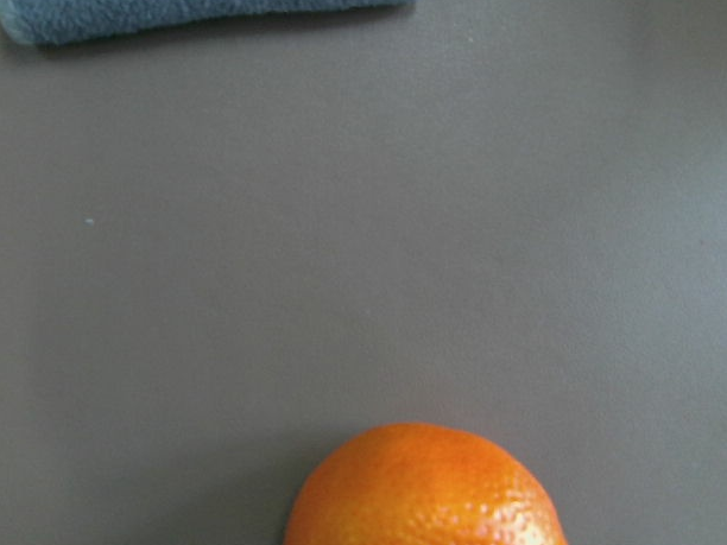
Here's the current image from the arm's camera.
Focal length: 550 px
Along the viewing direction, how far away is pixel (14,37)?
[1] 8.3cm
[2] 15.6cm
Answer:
2
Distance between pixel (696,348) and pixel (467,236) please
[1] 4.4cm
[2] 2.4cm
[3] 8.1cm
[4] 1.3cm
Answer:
3
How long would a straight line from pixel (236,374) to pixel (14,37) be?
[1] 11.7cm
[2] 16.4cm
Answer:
1
